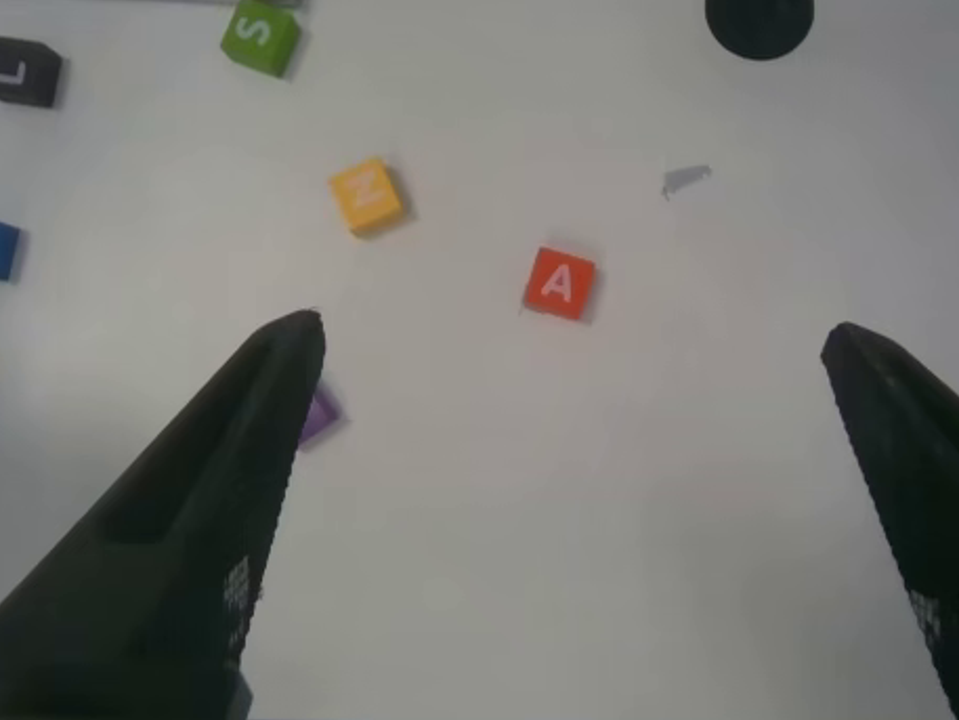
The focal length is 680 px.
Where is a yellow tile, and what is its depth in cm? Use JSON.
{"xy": [364, 185], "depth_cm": 34.3}
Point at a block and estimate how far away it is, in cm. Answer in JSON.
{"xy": [24, 66], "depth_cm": 34.8}
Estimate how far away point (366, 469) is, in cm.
35.2
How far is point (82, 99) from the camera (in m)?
0.363
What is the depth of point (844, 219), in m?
0.359
